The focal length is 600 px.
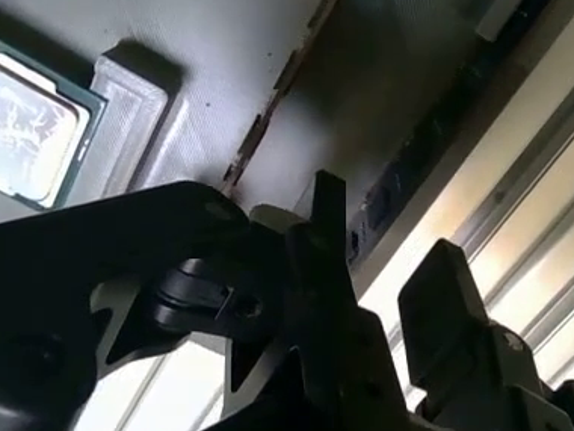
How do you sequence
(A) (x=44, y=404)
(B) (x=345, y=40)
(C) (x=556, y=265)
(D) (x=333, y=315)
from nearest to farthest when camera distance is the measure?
(A) (x=44, y=404), (D) (x=333, y=315), (B) (x=345, y=40), (C) (x=556, y=265)

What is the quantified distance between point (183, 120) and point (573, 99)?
0.334 feet

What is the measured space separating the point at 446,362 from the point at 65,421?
0.244 ft

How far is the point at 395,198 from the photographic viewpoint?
0.161 meters

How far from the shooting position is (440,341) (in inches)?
4.74

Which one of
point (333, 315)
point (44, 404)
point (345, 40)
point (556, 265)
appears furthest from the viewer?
point (556, 265)

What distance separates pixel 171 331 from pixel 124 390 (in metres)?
0.125

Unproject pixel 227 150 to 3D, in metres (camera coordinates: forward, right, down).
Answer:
(0.161, -0.015, -0.017)

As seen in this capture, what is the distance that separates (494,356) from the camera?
0.105 m

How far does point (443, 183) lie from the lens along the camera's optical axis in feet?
0.536

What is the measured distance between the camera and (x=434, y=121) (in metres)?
0.153

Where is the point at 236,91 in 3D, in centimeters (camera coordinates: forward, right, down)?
(15.4, -1.2, -3.1)

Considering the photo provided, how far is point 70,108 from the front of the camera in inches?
5.87

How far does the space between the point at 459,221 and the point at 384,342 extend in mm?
90

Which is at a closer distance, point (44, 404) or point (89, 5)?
point (44, 404)

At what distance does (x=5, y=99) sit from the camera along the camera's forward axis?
149 millimetres

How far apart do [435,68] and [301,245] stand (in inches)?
2.54

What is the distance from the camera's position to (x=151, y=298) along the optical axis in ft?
0.322

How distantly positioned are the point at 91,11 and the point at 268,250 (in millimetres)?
79

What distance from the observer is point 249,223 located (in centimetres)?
11.4

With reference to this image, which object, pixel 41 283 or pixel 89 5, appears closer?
pixel 41 283

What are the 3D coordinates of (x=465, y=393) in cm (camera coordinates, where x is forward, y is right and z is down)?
(10.4, 3.3, 3.3)
